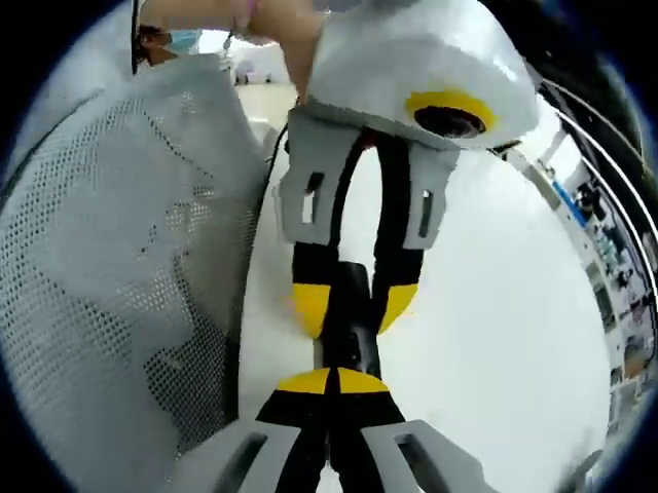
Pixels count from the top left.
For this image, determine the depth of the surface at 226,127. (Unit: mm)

162

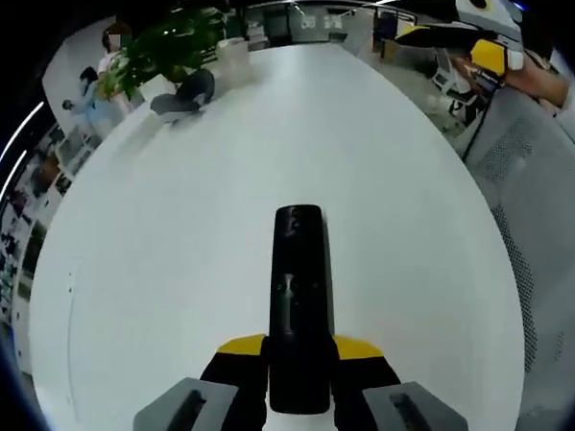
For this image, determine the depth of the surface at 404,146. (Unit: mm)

220

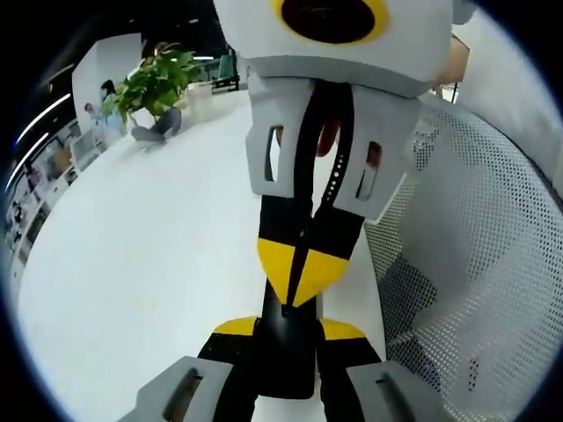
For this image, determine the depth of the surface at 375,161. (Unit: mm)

74

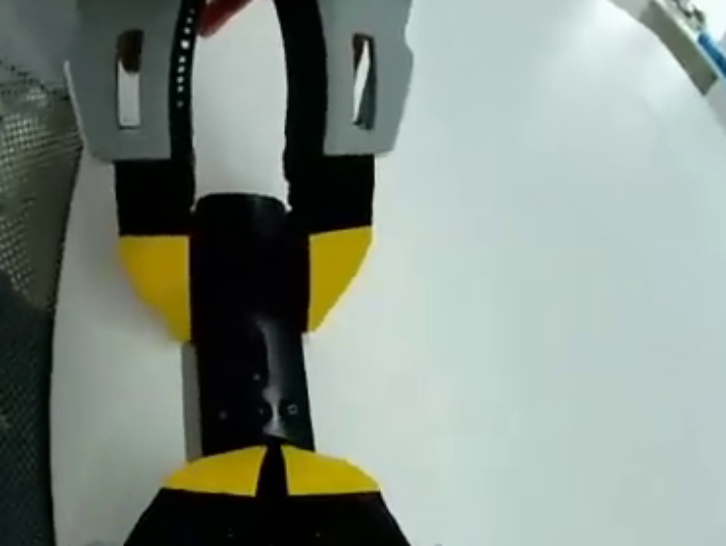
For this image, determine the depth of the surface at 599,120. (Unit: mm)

328

